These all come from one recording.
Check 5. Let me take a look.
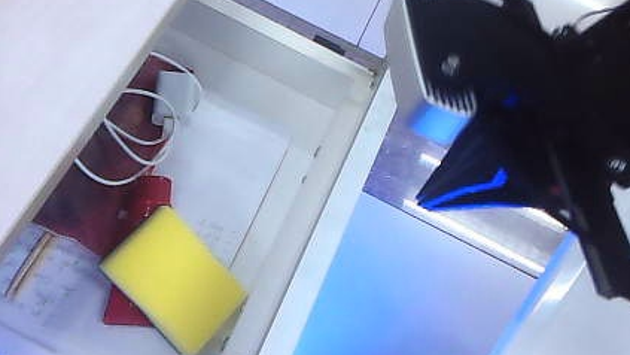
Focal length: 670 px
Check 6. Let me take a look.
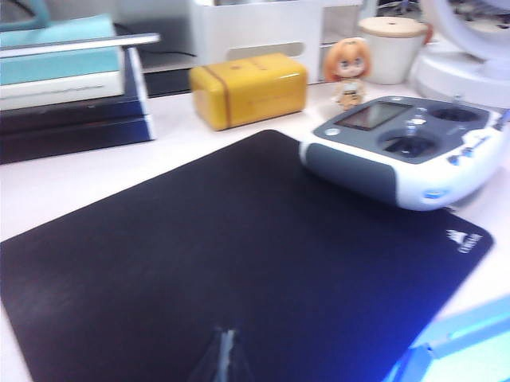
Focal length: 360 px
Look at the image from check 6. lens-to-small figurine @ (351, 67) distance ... 16.9 inches.
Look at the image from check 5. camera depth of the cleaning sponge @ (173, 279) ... 21.2 inches.
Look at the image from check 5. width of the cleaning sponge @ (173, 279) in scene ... 2.7 inches.
